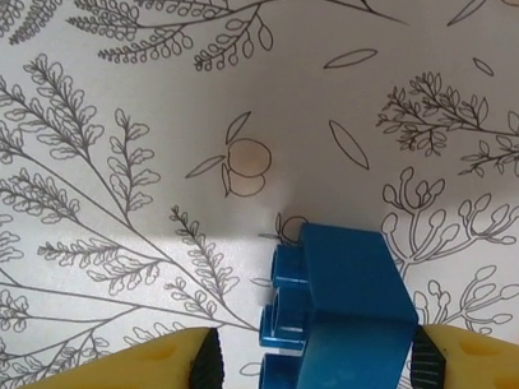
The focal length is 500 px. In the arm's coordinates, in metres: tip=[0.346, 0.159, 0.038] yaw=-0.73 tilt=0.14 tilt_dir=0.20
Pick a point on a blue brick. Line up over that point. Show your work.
Blue brick: pixel (339, 343)
Going straight down, the gripper lands at: (318, 348)
Error right in the image ~ 0.003 m
Error up in the image ~ 0.004 m
Image right, in the arm's axes = (cos(yaw), sin(yaw)) = (cos(-0.73), sin(-0.73)) = (0.745, -0.667)
Image up, in the arm's axes = (-sin(yaw), cos(yaw)) = (0.667, 0.745)
Move = error right * image right + error up * image up = 0.003 * (0.745, -0.667) + 0.004 * (0.667, 0.745) = (0.005, 0.001) m
Goal = tip + move = (0.346, 0.159) + (0.005, 0.001) = (0.351, 0.160) m
Length of the move = sqrt(0.005**2 + 0.001**2) = 0.005 m
Lined up before moving (within 0.02 m)? 0.005 < 0.02, so yes
